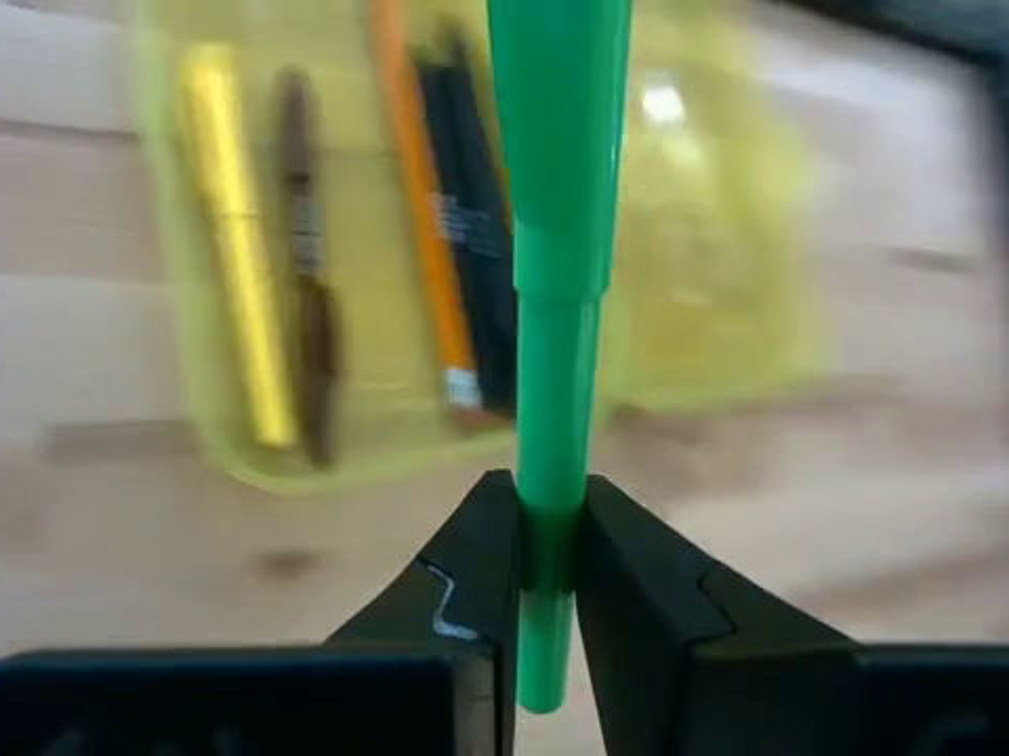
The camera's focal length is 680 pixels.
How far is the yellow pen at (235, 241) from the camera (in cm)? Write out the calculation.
Physical span ≈ 13.5 cm
Edge pixels: (203, 46), (270, 445)
Span in pixels = √((270 - 203)² + (445 - 46)²) = 405 px
Distance = focal length · physical span / span in pixels = 680 · 13.5 / 405 = 22.7 cm
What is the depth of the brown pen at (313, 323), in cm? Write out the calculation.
Physical span ≈ 14.3 cm
Edge pixels: (297, 71), (323, 465)
Span in pixels = √((323 - 297)² + (465 - 71)²) = 395 px
Distance = focal length · physical span / span in pixels = 680 · 14.3 / 395 = 24.6 cm
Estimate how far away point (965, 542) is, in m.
0.383
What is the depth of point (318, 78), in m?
0.251
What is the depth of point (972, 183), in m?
0.455
